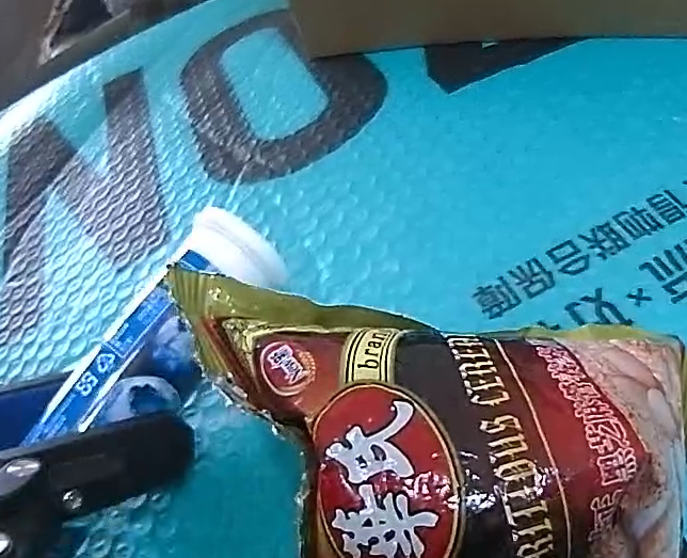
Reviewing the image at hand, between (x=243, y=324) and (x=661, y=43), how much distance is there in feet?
0.67

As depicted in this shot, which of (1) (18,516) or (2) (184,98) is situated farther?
(2) (184,98)

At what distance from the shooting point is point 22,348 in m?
0.23

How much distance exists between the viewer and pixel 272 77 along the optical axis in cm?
29.1

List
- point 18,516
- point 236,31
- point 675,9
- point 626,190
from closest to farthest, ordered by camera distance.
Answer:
point 18,516, point 626,190, point 675,9, point 236,31

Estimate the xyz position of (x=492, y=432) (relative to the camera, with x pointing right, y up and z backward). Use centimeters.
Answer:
(1.8, -1.9, -7.9)

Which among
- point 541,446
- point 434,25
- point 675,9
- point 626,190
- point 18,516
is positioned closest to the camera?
point 541,446

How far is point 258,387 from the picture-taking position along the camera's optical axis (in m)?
0.09

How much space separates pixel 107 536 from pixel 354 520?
11.3 centimetres

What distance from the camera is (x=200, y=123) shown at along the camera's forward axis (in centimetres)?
28.6

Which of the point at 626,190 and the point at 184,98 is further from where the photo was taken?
the point at 184,98

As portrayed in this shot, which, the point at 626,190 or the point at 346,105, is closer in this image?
the point at 626,190

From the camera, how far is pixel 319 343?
0.09m

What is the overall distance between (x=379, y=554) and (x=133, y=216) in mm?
210

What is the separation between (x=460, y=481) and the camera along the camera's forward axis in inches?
2.99

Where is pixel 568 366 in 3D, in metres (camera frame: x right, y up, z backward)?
(0.031, -0.012, -0.087)

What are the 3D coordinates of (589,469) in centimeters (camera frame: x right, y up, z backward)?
(3.1, -2.4, -7.6)

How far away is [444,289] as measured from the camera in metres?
0.17

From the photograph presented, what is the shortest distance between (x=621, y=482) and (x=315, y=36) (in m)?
0.24

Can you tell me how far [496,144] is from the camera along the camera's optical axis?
0.21 metres

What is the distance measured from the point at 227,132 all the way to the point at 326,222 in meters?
0.09

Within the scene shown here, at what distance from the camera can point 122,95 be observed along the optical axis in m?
0.34

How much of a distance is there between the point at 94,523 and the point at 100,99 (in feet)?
0.83
